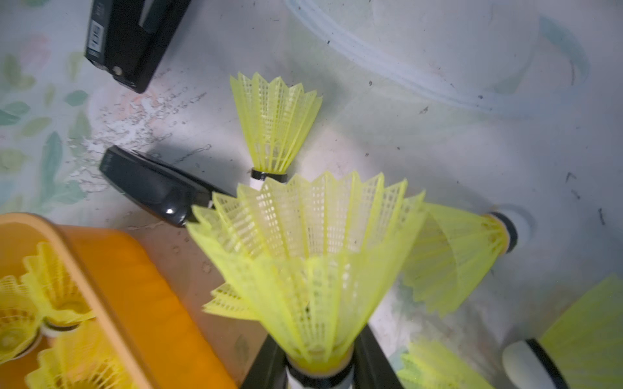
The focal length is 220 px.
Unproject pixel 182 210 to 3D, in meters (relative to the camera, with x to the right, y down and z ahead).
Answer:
(-0.089, 0.007, 0.149)

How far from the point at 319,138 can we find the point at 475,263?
0.14 meters

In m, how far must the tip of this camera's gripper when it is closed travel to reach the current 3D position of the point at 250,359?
0.11

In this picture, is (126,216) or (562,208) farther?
(126,216)

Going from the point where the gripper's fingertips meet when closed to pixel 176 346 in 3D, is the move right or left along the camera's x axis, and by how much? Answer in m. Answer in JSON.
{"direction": "left", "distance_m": 0.095}

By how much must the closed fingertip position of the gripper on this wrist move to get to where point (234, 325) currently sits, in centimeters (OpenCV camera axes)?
(-6.4, 4.5, 8.2)

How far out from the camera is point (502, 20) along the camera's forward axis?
6.84 inches

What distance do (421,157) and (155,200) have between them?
0.648ft

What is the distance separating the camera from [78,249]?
0.448 ft

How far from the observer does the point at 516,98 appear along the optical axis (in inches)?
6.53

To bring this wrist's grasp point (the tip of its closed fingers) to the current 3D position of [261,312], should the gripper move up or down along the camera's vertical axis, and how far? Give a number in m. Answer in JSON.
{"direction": "up", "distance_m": 0.022}

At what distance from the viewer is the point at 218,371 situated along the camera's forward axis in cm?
16.7

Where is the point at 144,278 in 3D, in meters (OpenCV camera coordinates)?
(-0.130, 0.058, 0.169)

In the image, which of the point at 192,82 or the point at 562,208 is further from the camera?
the point at 192,82

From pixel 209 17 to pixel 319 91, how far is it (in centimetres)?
13.3

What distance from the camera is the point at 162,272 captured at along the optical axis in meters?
0.19

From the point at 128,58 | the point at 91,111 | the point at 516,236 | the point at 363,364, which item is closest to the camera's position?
the point at 363,364

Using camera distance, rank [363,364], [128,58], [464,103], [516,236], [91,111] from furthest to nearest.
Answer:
[91,111] > [128,58] > [464,103] > [516,236] > [363,364]

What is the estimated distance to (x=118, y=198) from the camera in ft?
0.67

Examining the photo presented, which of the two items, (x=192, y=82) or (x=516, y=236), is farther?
(x=192, y=82)

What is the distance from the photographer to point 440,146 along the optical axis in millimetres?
170

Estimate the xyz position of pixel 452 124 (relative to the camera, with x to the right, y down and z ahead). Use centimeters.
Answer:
(10.9, -5.4, 17.0)

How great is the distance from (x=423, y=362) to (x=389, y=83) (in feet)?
0.65

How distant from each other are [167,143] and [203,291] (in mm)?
130

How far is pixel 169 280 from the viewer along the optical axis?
189 millimetres

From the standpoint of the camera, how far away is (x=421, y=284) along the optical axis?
0.15 m
